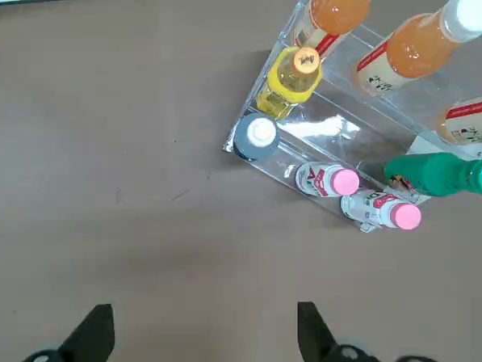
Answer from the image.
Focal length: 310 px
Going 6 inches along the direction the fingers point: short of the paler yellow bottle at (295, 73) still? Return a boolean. true
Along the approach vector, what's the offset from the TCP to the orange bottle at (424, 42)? 6.8 inches
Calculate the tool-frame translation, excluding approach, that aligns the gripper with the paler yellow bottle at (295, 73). 3.3 inches right / 6.6 inches up
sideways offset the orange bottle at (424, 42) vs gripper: 8.0 inches right
